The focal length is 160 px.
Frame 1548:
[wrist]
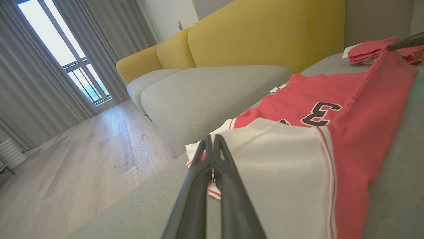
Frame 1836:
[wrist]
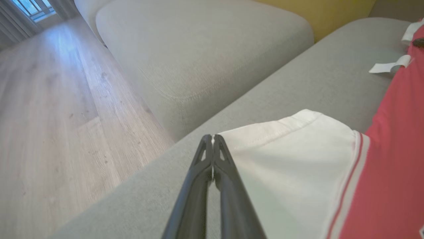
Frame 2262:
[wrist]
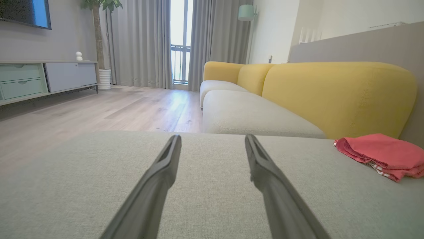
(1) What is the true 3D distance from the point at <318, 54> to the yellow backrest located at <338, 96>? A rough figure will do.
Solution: about 82 centimetres
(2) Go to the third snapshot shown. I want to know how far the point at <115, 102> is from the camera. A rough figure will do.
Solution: about 216 centimetres
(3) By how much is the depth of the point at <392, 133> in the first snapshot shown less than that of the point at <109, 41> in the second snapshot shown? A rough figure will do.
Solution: 52 centimetres
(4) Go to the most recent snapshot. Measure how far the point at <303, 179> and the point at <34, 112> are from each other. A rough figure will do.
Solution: about 231 centimetres
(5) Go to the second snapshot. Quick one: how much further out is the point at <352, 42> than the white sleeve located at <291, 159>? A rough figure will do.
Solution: about 15 centimetres
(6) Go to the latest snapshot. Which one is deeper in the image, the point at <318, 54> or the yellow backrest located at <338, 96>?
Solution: the point at <318, 54>
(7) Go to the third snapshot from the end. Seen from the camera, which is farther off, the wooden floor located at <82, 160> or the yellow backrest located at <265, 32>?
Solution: the wooden floor
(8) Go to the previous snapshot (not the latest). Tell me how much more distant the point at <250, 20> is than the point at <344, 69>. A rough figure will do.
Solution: about 20 centimetres
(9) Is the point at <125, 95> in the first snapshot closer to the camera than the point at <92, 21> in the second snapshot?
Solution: no
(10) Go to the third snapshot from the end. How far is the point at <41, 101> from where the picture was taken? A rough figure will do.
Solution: about 257 centimetres
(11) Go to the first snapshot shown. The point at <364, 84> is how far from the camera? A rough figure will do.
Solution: about 23 centimetres
